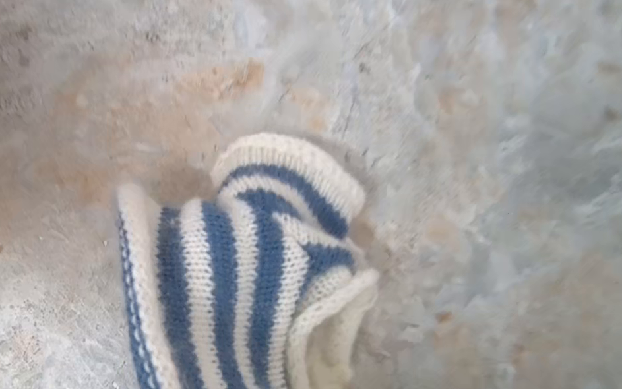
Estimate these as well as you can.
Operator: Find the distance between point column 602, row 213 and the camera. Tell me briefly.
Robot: About 19.7cm from the camera.
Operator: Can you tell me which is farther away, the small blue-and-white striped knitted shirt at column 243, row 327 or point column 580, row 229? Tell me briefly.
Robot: Probably point column 580, row 229.
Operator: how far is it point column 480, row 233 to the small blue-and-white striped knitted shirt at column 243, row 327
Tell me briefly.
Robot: Around 10.1cm, point to point.
